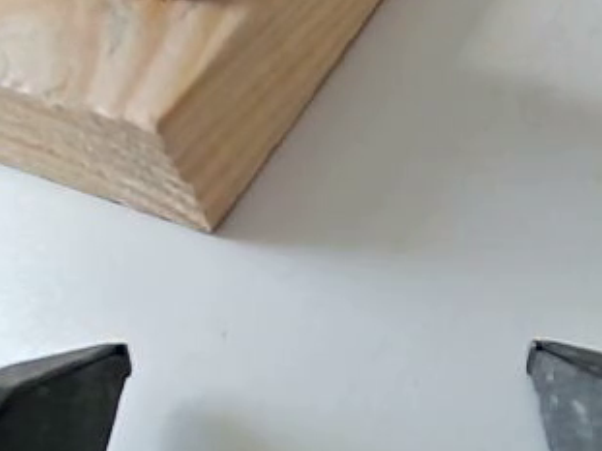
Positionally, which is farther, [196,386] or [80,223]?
[80,223]

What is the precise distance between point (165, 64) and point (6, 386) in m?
0.067

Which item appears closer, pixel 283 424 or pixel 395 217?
pixel 283 424

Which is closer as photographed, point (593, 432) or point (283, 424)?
point (593, 432)

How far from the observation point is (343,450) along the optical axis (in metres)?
0.093

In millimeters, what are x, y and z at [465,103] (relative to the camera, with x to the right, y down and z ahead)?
(37, -27, 137)

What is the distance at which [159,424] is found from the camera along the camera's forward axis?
101 millimetres

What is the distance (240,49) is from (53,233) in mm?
57

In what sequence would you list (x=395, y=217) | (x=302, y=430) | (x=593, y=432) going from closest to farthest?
(x=593, y=432)
(x=302, y=430)
(x=395, y=217)

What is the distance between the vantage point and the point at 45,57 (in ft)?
0.410

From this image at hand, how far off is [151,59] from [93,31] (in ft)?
0.059

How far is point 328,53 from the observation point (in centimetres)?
14.7

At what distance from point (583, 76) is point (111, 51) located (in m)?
0.101

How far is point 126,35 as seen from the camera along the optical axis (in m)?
0.124

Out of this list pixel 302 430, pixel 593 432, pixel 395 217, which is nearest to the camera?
pixel 593 432

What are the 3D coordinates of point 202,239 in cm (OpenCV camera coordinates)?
(-2.1, 0.3, 12.5)

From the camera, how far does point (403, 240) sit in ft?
0.383

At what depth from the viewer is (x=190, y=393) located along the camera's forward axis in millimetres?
104

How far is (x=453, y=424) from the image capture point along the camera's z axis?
0.305ft

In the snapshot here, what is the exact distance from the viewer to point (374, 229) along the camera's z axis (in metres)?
0.119

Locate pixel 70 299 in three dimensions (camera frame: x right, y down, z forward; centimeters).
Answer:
(-4.7, 1.5, 12.1)

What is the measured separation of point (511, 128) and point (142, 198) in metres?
0.080

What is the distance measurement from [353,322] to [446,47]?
0.078 meters
